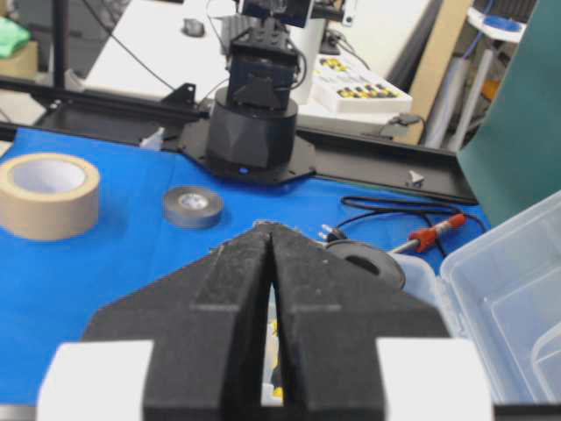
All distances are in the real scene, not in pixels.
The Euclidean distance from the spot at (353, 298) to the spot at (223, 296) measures 2 cm.
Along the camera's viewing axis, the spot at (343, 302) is 9 cm out.
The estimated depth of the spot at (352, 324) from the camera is 8 cm.
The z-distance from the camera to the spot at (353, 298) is 9 cm.
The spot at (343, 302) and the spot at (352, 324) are 1 cm apart.
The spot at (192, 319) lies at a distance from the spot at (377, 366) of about 3 cm.
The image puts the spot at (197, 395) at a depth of 8 cm.
